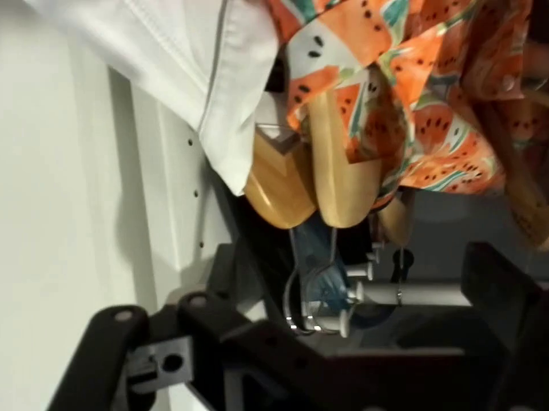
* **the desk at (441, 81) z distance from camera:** can't see any desk
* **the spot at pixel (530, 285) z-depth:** 12.7 cm
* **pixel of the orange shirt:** (417, 75)
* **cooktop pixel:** no cooktop in this image
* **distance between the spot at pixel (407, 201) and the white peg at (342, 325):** 22.0 cm
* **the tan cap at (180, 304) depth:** tan cap not visible
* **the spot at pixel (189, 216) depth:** 24.9 cm
